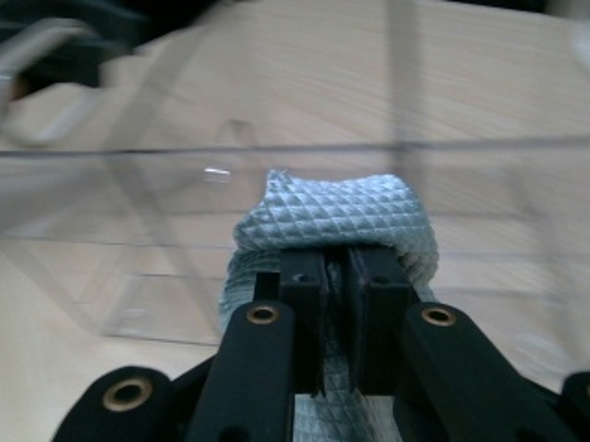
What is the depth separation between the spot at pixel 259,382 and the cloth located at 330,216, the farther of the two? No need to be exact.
0.04 m
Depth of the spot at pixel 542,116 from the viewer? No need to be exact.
0.30 m
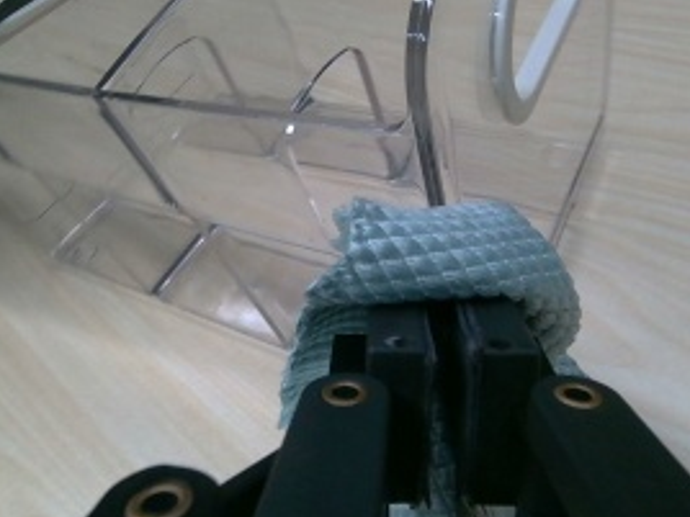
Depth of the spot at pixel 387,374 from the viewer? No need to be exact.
0.08 m
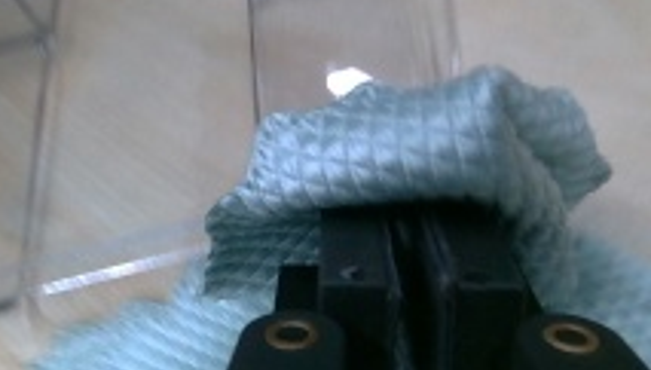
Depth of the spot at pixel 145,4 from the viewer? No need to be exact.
0.18 m
